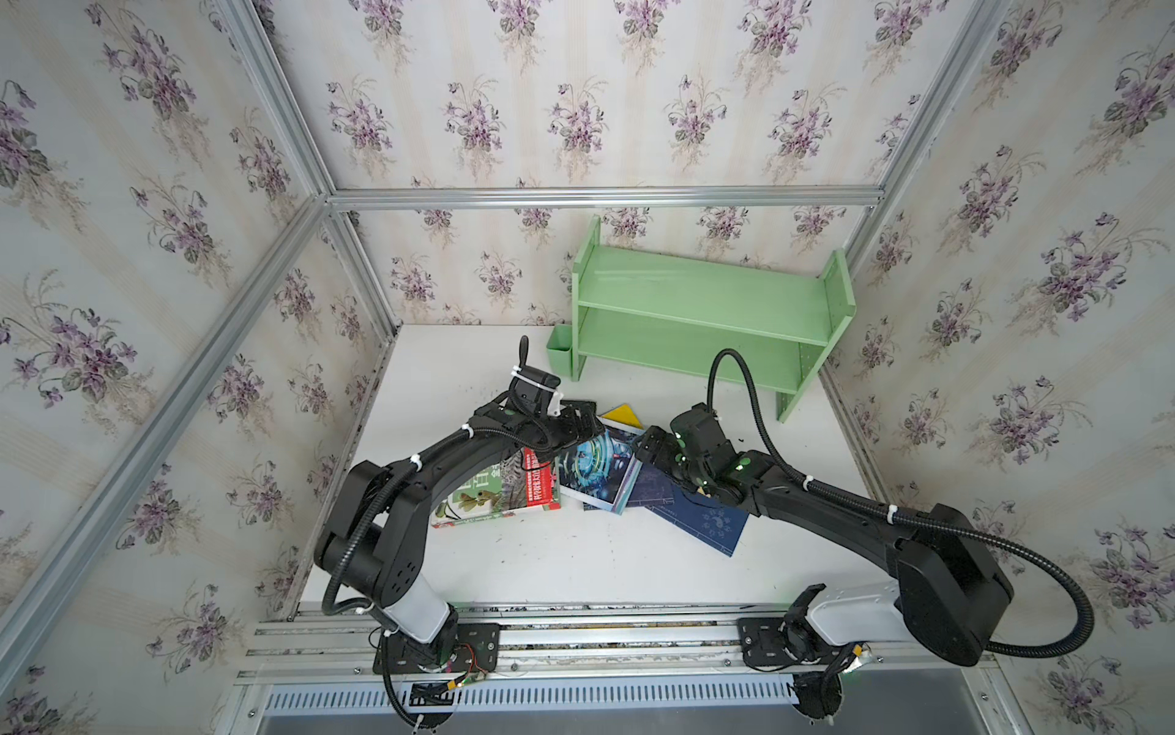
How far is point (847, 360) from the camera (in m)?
1.158
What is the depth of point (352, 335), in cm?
109.9
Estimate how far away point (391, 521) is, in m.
0.448
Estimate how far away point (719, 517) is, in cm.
88.5
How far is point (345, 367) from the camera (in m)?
1.079
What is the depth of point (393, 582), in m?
0.447
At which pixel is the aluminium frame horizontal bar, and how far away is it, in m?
(514, 198), 1.011 m
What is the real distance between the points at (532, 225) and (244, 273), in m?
0.587
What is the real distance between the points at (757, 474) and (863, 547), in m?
0.148
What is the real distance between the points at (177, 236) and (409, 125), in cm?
47.5
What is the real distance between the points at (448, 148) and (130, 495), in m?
0.791
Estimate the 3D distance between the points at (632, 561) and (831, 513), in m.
0.433
